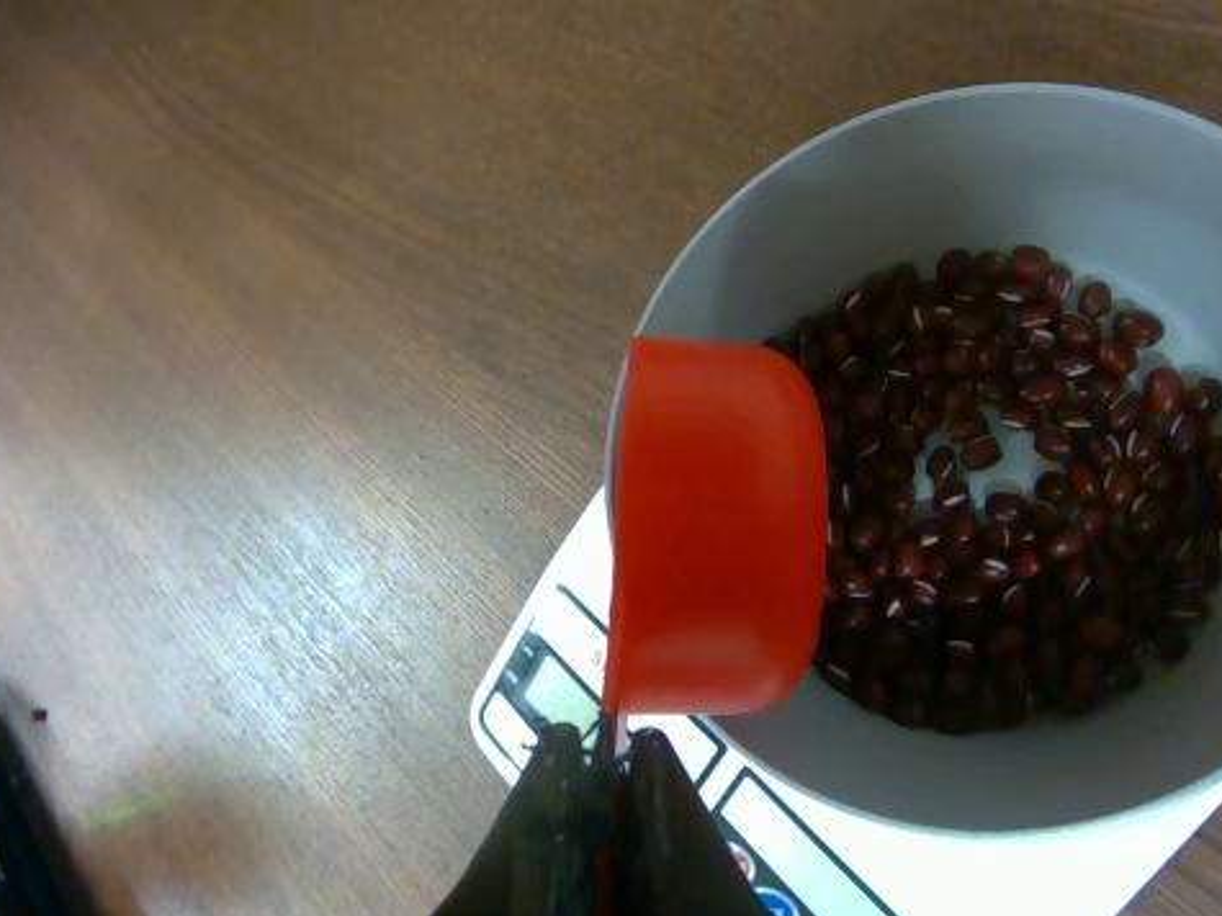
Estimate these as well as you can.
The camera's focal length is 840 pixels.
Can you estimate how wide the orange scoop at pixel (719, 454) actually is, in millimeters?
To fit around the orange scoop at pixel (719, 454), the fingers should spread 28 millimeters.
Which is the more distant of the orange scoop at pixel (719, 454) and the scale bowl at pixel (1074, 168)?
Of the orange scoop at pixel (719, 454) and the scale bowl at pixel (1074, 168), the one with the larger depth is the scale bowl.
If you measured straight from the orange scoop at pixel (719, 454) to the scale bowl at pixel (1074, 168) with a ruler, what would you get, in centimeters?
The direct distance between the orange scoop at pixel (719, 454) and the scale bowl at pixel (1074, 168) works out to 8.6 centimeters.
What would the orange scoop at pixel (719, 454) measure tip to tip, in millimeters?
The physical length of the orange scoop at pixel (719, 454) comes to roughly 50 millimeters.
